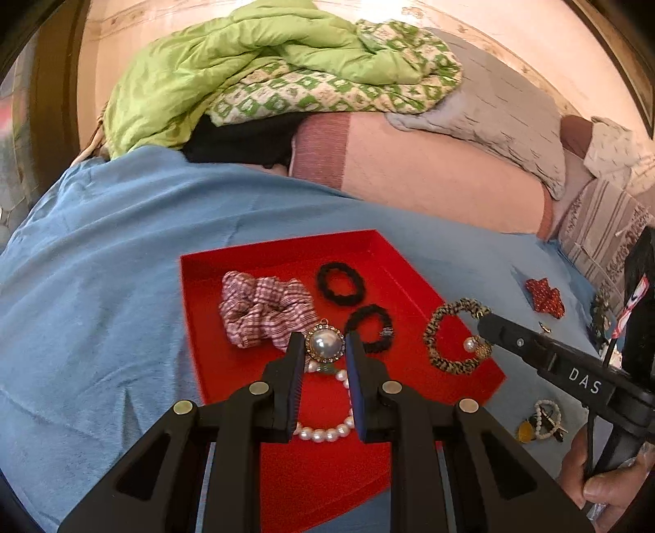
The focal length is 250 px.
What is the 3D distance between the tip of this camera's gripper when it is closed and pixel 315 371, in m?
0.073

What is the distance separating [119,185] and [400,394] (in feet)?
1.627

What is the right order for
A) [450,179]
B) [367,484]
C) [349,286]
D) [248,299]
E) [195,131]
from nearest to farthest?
1. [367,484]
2. [248,299]
3. [349,286]
4. [195,131]
5. [450,179]

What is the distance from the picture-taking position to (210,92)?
1.268 ft

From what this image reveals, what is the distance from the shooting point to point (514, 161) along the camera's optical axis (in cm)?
49.3

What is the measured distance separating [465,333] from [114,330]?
1.106 ft

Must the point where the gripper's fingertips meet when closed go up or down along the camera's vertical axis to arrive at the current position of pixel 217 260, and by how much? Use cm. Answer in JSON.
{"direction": "up", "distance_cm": 4.8}

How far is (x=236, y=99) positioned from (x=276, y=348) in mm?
476

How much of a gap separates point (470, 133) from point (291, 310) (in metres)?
0.552

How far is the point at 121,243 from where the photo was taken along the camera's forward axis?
0.228 metres

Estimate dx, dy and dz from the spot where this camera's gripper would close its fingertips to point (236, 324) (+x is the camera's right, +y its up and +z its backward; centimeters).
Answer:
(-6.7, -0.3, -4.8)

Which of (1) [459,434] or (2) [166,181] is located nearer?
(1) [459,434]

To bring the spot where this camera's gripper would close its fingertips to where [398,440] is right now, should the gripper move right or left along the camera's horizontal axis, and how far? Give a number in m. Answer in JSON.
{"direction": "right", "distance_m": 0.021}

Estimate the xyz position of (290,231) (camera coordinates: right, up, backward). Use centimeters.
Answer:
(-4.9, 5.7, -33.7)

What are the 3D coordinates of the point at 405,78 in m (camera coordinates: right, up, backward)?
(0.158, 0.390, -0.372)

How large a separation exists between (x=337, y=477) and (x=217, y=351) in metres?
0.135

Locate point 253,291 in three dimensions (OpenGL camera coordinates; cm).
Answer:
(-6.1, -1.5, -20.6)

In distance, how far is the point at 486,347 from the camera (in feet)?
0.496

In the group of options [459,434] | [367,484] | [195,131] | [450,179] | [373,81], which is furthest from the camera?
[450,179]

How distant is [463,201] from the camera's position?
51.1 centimetres

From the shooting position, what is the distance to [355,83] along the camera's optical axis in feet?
1.298

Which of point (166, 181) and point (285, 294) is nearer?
point (285, 294)

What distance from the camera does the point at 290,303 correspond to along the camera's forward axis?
21.0 centimetres

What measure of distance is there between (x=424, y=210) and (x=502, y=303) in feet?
0.925

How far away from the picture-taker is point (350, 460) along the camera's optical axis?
0.142m

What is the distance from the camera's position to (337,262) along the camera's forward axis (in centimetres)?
30.1

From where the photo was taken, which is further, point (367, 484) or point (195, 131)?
point (195, 131)
